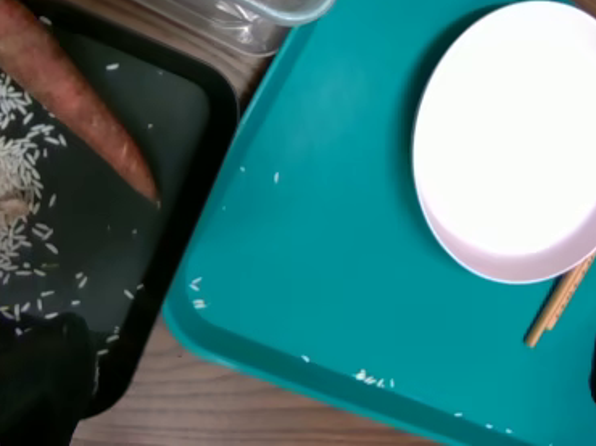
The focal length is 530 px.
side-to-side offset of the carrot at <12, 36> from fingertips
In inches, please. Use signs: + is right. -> -5.9
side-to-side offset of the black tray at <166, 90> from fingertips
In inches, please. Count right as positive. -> -3.8
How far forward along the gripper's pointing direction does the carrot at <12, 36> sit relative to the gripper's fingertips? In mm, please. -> 162
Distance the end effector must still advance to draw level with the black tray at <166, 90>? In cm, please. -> 19.7
